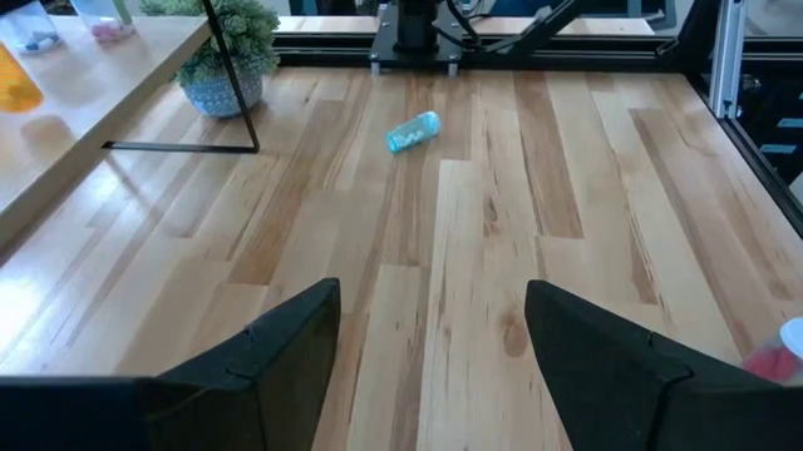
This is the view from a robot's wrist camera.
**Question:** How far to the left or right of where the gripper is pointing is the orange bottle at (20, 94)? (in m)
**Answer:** Left 0.251 metres

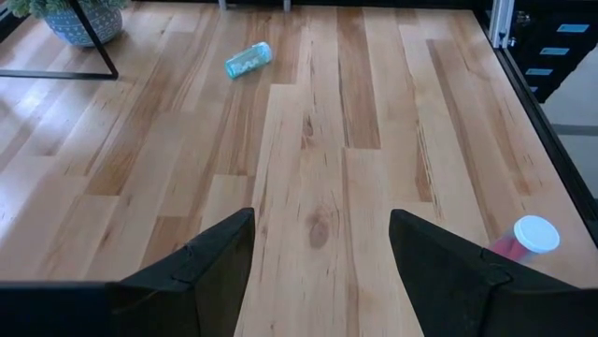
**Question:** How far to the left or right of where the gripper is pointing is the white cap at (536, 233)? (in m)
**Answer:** Right 0.157 metres

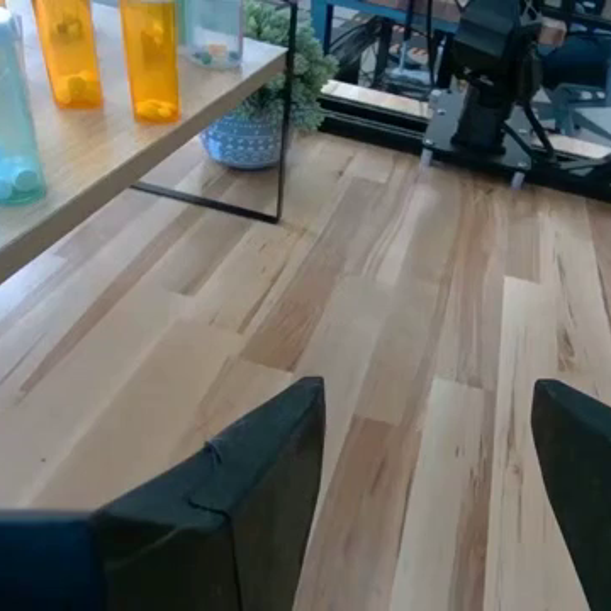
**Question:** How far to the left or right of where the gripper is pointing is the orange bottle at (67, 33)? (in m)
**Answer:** Left 0.159 metres

